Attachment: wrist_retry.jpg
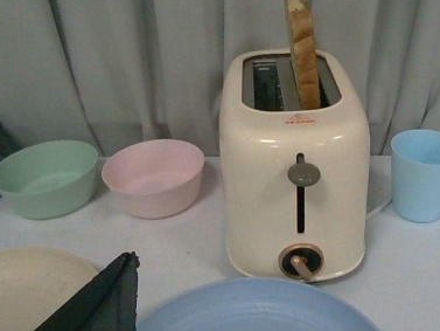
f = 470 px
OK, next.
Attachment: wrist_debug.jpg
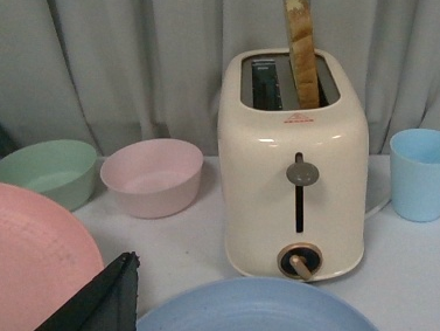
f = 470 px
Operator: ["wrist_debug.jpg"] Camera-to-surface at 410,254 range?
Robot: about 45.3 cm
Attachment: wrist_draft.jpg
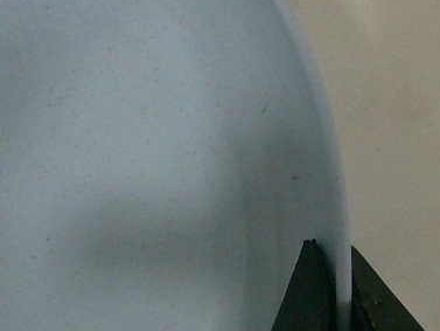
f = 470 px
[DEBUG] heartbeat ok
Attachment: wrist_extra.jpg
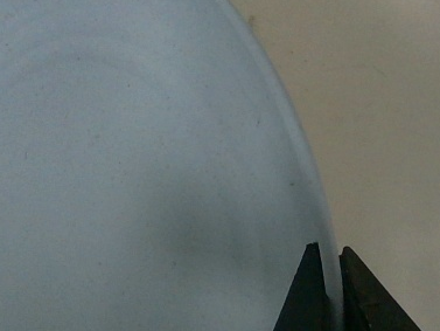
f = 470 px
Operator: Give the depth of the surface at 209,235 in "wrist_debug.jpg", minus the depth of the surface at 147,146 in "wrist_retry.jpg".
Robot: -9.6 cm
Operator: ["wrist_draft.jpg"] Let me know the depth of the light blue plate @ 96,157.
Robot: about 12.7 cm
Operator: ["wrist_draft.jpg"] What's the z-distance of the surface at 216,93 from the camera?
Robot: about 11.8 cm
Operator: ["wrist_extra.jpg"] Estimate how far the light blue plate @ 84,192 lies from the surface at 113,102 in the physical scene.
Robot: about 2.9 cm
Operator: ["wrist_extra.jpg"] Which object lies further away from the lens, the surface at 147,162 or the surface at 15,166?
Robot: the surface at 15,166
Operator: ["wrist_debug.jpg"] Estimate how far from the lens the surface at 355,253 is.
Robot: about 41.2 cm
